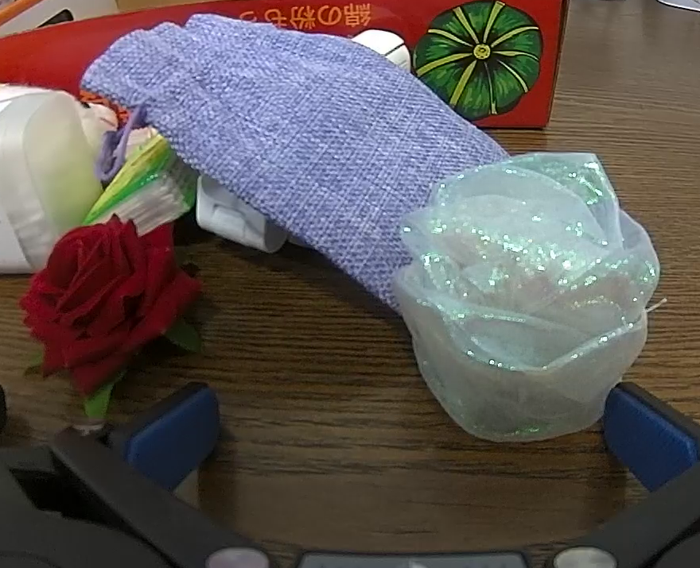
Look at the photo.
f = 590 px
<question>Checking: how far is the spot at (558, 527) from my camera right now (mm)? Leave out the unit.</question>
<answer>128</answer>
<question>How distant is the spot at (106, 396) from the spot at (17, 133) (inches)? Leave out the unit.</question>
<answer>3.6</answer>
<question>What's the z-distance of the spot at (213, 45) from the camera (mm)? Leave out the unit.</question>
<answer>184</answer>
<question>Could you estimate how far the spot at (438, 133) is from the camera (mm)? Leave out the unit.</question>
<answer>201</answer>
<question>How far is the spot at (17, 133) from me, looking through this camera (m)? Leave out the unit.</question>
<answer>0.170</answer>
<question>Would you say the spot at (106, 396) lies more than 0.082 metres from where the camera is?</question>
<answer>Yes.</answer>
